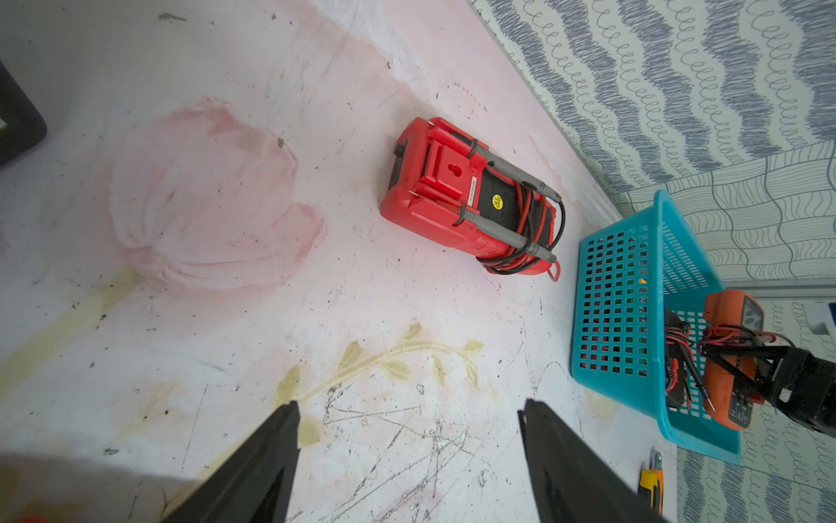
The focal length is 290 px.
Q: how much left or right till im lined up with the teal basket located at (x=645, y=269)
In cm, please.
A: right by 27.1 centimetres
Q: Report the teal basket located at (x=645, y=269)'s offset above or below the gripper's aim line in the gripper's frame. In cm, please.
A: down by 8.0 centimetres
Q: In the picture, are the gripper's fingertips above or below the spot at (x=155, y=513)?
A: above
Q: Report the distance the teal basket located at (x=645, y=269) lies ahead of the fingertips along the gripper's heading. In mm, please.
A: 233 millimetres
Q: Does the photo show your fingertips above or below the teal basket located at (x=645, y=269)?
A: below
